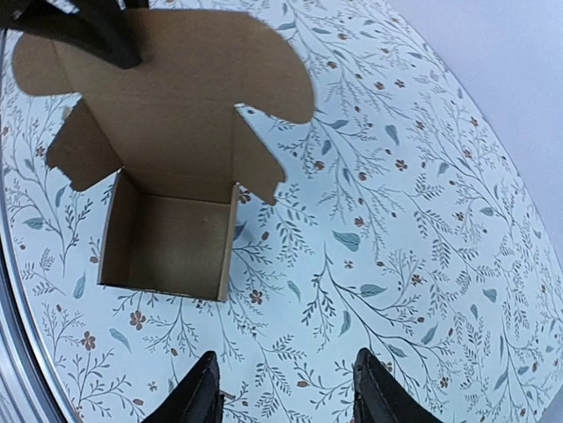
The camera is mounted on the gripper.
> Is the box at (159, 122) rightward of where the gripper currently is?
no
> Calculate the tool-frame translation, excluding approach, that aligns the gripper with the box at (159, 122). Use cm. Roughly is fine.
left by 8, up by 6
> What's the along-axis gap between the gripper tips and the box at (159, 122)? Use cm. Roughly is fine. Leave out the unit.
12
